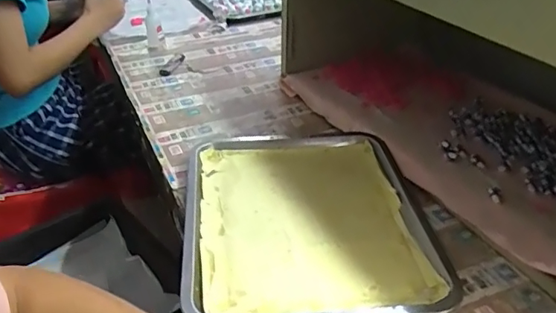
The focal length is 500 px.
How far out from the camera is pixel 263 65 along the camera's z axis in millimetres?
984

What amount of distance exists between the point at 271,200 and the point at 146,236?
1.028 ft

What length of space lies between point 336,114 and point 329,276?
33.1cm

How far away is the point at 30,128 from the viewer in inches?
40.66

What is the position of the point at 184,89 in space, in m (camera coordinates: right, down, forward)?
(-0.170, -0.123, 0.914)

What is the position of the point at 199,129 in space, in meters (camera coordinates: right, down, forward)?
(-0.123, -0.042, 0.779)

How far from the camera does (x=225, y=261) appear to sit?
20.64 inches

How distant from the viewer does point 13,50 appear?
90.8 centimetres

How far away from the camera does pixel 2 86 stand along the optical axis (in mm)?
963

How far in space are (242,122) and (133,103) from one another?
213 mm

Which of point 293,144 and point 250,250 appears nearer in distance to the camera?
point 250,250

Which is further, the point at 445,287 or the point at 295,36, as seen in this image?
the point at 295,36

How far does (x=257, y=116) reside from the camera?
81.3cm

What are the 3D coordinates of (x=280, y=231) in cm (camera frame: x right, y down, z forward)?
(0.2, 8.6, 57.7)

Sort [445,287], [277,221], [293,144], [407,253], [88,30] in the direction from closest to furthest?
1. [445,287]
2. [407,253]
3. [277,221]
4. [293,144]
5. [88,30]

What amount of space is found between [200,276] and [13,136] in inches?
29.28

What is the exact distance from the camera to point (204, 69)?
0.999 metres

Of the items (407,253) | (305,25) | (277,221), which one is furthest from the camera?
(305,25)

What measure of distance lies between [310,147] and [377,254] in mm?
214

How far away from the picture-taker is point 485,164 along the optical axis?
26.40 inches

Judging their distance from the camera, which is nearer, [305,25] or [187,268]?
[187,268]

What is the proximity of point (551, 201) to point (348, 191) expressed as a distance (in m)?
0.231

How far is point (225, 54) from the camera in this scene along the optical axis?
1.050 metres
